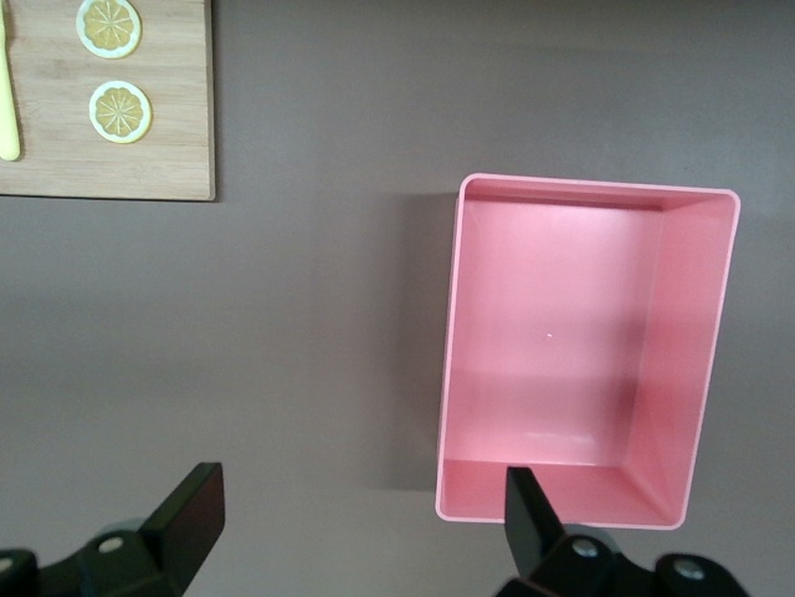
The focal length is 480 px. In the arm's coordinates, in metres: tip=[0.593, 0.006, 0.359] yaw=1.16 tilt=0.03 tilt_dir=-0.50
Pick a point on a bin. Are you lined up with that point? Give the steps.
Bin: at (702, 373)
Spot straight below the gripper: (388, 307)
Gap right in the picture ~ 0.294 m
Gap up in the picture ~ -0.051 m
Picture right, in the arm's axes = (cos(yaw), sin(yaw)) = (cos(1.16), sin(1.16)) = (0.399, 0.917)
Picture up, in the arm's axes = (-sin(yaw), cos(yaw)) = (-0.917, 0.399)
Move = gap right * picture right + gap up * picture up = 0.294 * (0.399, 0.917) + (-0.051) * (-0.917, 0.399) = (0.164, 0.249) m
Goal = tip + move = (0.593, 0.006) + (0.164, 0.249) = (0.757, 0.255) m
Distance to move = sqrt(0.164**2 + 0.249**2) = 0.298 m
Lined up (within 0.02 m)? 0.298 >= 0.02, so no
